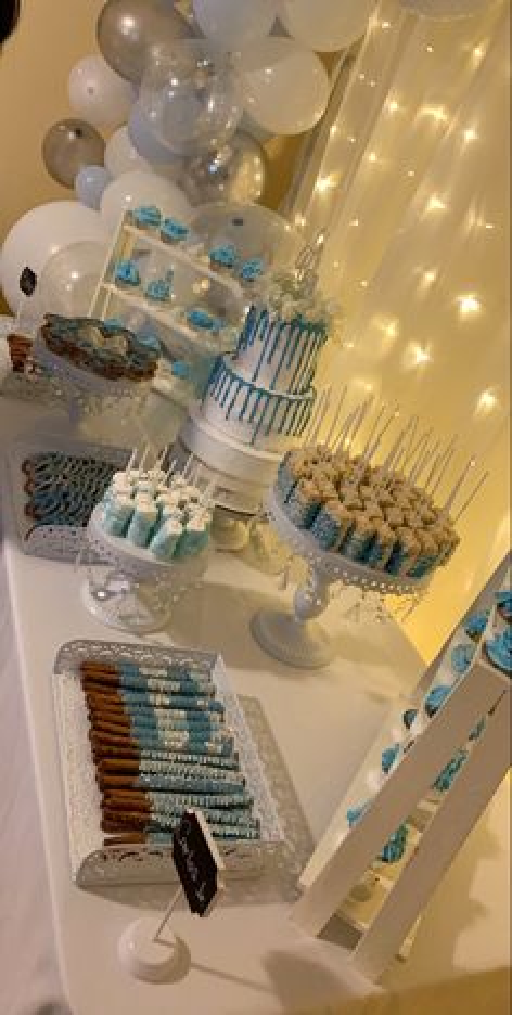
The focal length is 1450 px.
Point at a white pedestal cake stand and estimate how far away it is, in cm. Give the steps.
Location: (315, 597)
Endpoints: (274, 656), (343, 558)
Size in pixels = √((343 - 274)² + (656 - 558)²) = 120 px
Physical size ≈ 20.0 cm
Depth = focal length × physical size / size in pixels = 1450 × 20.0 / 120 = 241.7 cm
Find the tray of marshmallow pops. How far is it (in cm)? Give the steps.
Location: (152, 512)
Endpoints: (90, 521), (211, 506)
Size in pixels = √((211 - 90)² + (521 - 506)²) = 122 px
Physical size ≈ 18.6 cm
Depth = focal length × physical size / size in pixels = 1450 × 18.6 / 122 = 221.1 cm
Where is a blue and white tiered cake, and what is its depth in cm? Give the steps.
Location: (261, 389)
Endpoints: (224, 502), (302, 274)
Size in pixels = √((302 - 224)² + (502 - 274)²) = 241 px
Physical size ≈ 43.5 cm
Depth = focal length × physical size / size in pixels = 1450 × 43.5 / 241 = 261.7 cm
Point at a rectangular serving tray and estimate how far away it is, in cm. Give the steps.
Location: (87, 790)
Endpoints: (77, 640), (228, 875)
Size in pixels = √((228 - 77)² + (875 - 640)²) = 279 px
Physical size ≈ 37.2 cm
Depth = focal length × physical size / size in pixels = 1450 × 37.2 / 279 = 193.3 cm
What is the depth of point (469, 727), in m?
1.735
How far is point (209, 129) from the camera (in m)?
2.865
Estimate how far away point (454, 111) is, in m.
3.062
